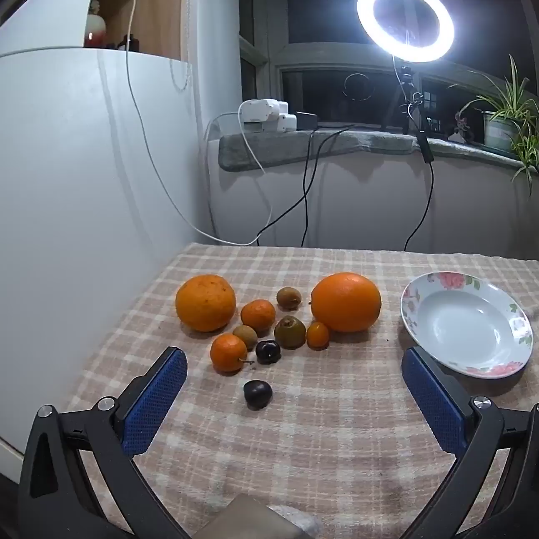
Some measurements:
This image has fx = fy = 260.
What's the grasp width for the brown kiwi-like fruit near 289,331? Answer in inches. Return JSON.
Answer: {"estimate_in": 1.3}
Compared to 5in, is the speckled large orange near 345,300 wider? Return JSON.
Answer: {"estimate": false}
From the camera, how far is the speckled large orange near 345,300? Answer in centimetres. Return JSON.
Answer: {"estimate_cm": 25.4}
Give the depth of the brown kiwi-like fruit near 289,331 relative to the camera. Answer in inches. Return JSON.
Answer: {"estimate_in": 10.3}
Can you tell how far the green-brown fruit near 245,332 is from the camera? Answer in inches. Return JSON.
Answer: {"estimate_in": 10.4}
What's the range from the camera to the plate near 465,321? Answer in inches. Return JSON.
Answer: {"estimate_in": 10.6}
